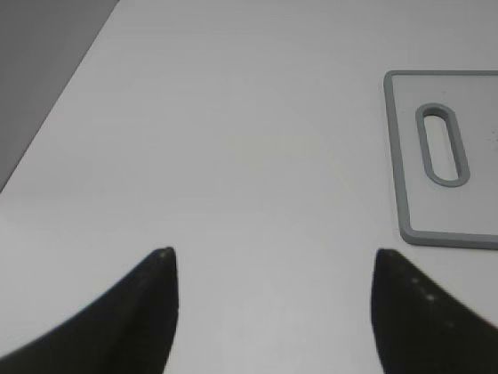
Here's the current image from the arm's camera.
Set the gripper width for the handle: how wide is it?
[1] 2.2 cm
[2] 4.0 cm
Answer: 2
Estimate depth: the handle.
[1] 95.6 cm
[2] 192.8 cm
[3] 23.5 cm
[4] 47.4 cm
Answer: 4
